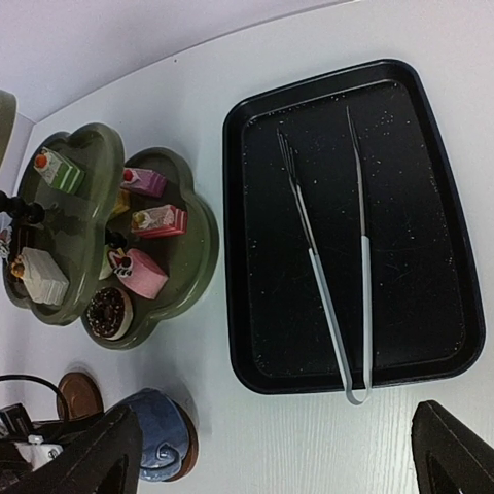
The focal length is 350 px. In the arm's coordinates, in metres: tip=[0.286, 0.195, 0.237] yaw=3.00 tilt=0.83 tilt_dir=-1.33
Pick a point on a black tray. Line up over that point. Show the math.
Black tray: at (428, 324)
Going straight down, the gripper lands at: (371, 374)
Error right in the picture ≈ 0.052 m
Error up in the picture ≈ 0.040 m
Picture right, in the arm's axes = (cos(yaw), sin(yaw)) = (cos(3.00), sin(3.00)) = (-0.990, 0.141)
Picture up, in the arm's axes = (-sin(yaw), cos(yaw)) = (-0.141, -0.990)
Move = error right × picture right + error up × picture up = 0.052 × (-0.990, 0.141) + 0.040 × (-0.141, -0.990) = (-0.057, -0.032) m
Goal = tip + move = (0.286, 0.195) + (-0.057, -0.032) = (0.229, 0.163) m
Length of the move = √((-0.057)² + (-0.032)²) = 0.065 m
Lined up to begin with (within 0.02 m)? 0.065 ≥ 0.02, so no
